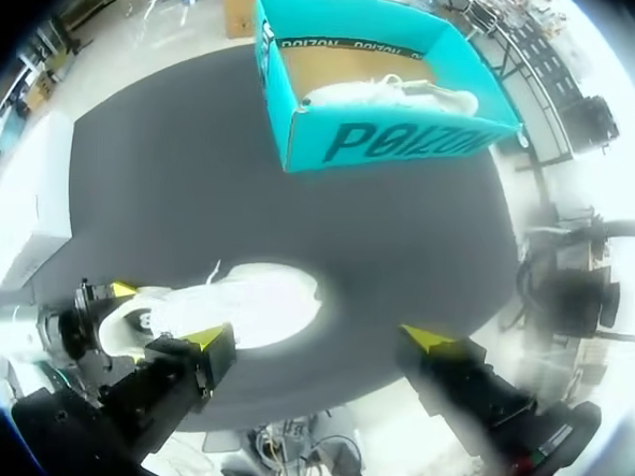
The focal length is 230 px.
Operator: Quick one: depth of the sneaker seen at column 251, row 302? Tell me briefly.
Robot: Approximately 24.4 centimetres.
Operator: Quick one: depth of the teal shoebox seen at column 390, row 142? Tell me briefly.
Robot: Approximately 27.0 centimetres.
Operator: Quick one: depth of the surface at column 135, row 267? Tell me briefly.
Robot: Approximately 26.4 centimetres.
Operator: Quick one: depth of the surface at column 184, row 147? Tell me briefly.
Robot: Approximately 29.1 centimetres.
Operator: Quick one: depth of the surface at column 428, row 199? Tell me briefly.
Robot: Approximately 35.9 centimetres.
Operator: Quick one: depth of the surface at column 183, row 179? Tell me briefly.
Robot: Approximately 28.8 centimetres.
